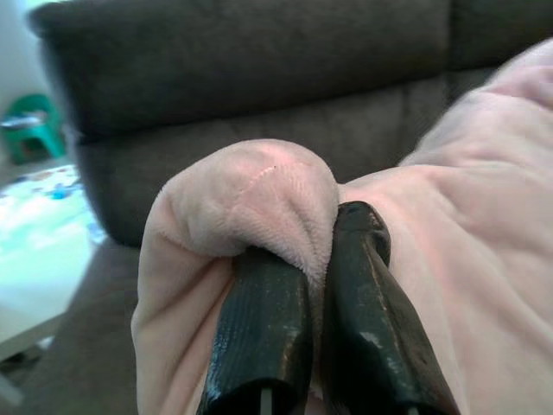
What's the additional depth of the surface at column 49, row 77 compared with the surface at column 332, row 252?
Estimated 0.487 meters.
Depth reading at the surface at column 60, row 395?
I'd estimate 0.396 meters.
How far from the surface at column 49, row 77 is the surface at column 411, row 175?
Around 0.618 meters, point to point.
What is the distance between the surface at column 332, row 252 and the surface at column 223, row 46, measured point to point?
0.537 meters or so.
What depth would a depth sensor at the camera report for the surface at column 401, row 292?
About 0.064 meters.
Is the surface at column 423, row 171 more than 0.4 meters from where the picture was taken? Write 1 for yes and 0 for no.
0
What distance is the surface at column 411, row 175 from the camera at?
0.147 meters, roughly.
